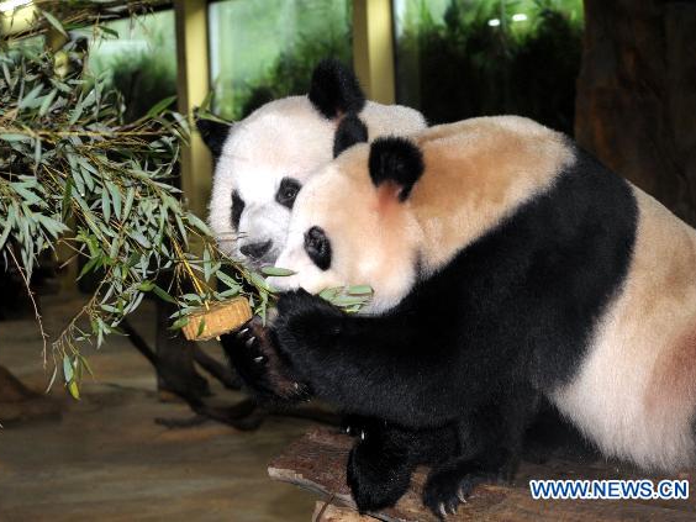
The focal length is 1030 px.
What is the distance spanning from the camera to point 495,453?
8.15ft

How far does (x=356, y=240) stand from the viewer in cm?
230

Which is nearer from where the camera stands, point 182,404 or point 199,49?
point 182,404

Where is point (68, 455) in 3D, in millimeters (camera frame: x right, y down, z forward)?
(-1994, 1391, 7368)

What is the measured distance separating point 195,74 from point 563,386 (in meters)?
9.06

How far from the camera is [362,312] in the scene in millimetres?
2451

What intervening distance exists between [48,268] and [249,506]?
15.4 ft

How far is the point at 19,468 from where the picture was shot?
7147 mm

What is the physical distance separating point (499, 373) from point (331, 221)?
50cm

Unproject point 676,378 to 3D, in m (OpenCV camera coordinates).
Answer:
(0.75, 0.27, 2.35)

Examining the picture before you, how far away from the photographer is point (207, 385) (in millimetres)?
8632

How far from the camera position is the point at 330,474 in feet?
9.32

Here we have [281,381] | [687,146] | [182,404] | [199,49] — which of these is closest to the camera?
[281,381]

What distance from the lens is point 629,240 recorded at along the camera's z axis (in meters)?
2.36

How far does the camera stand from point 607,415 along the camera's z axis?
2448mm

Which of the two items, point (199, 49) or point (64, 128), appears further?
point (199, 49)

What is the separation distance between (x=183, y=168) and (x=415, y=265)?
837 centimetres

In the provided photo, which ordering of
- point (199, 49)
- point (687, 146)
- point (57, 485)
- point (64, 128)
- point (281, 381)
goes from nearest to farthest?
point (64, 128) < point (281, 381) < point (687, 146) < point (57, 485) < point (199, 49)

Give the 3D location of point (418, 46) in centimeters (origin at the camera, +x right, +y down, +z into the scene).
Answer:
(61, -185, 889)

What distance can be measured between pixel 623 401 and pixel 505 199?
0.59 m

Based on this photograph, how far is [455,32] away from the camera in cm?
854

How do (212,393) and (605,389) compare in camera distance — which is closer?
(605,389)

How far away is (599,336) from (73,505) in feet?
15.2
